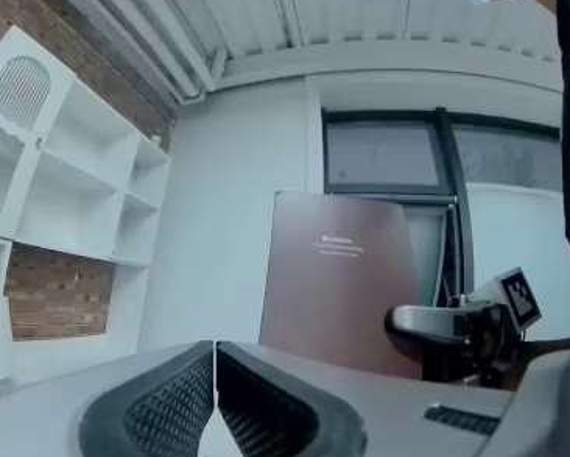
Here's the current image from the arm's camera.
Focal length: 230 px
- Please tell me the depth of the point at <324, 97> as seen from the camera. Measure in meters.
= 1.65
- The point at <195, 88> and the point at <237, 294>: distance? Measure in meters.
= 1.42
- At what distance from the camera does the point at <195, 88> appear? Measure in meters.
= 1.42
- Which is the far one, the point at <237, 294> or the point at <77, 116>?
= point at <237, 294>
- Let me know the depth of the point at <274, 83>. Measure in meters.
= 1.65
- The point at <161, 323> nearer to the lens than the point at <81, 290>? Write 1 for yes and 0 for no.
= 0
